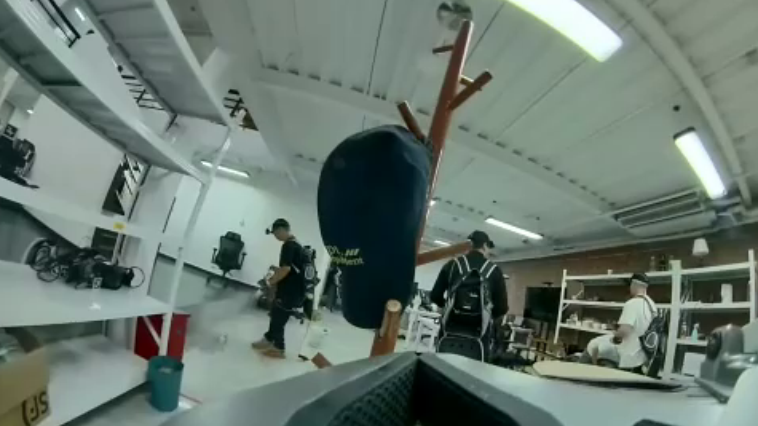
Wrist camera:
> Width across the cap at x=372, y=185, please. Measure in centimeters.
about 11.9 centimetres
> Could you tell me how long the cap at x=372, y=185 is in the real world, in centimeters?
about 25.2 centimetres
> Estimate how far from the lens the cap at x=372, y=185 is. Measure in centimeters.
about 26.7 centimetres
